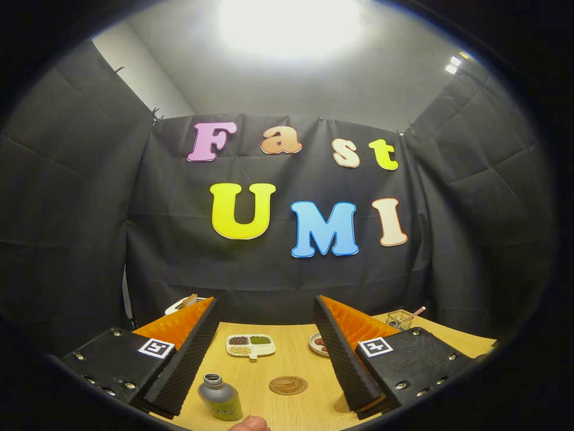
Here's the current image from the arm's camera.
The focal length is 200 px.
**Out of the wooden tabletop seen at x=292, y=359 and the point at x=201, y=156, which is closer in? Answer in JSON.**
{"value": "wooden tabletop seen at x=292, y=359"}

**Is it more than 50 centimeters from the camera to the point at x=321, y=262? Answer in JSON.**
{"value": true}

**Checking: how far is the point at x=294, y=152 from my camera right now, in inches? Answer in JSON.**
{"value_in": 42.2}

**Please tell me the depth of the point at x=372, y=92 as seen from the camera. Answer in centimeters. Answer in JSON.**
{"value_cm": 172.4}

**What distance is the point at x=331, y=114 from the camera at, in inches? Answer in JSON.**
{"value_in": 83.2}

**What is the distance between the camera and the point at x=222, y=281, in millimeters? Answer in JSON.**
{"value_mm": 796}

